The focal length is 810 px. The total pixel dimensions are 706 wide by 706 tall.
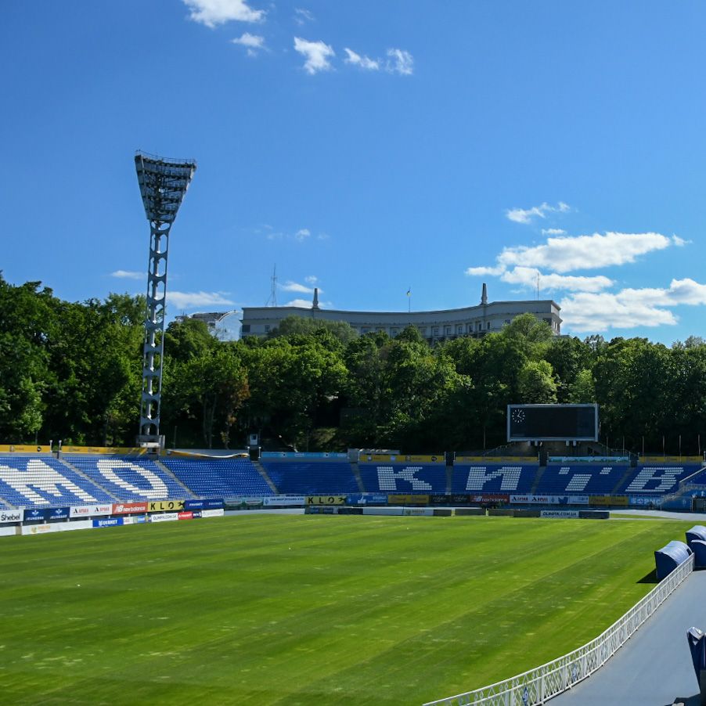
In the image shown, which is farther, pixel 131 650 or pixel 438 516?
pixel 438 516

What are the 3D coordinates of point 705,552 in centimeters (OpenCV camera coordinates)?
(1625, 918, 3709)

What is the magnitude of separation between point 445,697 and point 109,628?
38.9 ft

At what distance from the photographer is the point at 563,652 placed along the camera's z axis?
70.5 ft

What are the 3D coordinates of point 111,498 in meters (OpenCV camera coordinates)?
(-19.55, 11.76, 65.19)

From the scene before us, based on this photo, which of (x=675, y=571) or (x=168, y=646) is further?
(x=675, y=571)

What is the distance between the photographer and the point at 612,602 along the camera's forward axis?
28750 millimetres

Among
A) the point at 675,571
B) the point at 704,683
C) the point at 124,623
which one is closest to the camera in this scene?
the point at 704,683

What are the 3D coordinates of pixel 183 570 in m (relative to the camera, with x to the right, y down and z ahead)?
(-7.68, 9.85, 36.50)

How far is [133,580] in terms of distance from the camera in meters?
33.6

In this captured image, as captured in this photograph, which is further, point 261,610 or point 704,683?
point 261,610

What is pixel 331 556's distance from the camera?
4134 cm

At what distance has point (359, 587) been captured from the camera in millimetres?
31844

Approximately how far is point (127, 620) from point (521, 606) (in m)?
13.2

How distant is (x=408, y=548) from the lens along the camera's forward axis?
148 ft

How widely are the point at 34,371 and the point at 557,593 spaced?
57.1 metres

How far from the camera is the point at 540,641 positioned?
74.5 ft

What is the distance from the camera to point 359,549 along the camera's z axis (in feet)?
147

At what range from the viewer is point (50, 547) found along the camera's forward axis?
45281 millimetres

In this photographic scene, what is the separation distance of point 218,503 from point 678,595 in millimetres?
46733

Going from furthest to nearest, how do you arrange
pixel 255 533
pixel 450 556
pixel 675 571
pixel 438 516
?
pixel 438 516
pixel 255 533
pixel 450 556
pixel 675 571

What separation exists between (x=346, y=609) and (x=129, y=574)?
12.4 m

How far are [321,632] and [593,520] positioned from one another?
4578 cm
